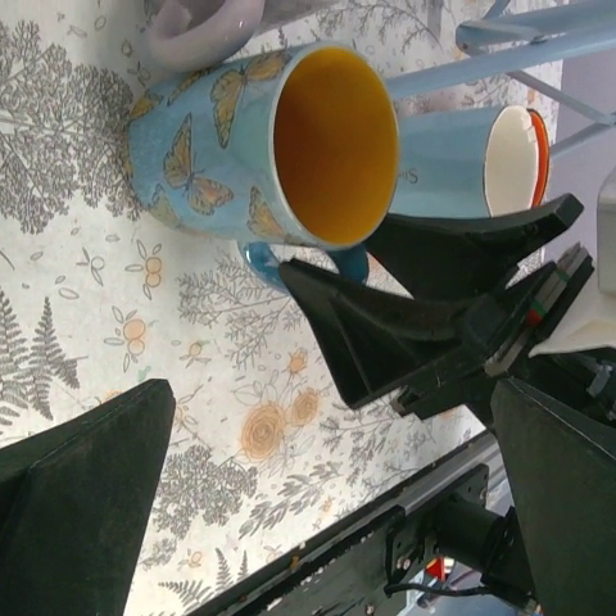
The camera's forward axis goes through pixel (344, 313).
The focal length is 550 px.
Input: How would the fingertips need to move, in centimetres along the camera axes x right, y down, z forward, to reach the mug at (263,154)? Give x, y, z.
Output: (-2.8, -7.9, 5.9)
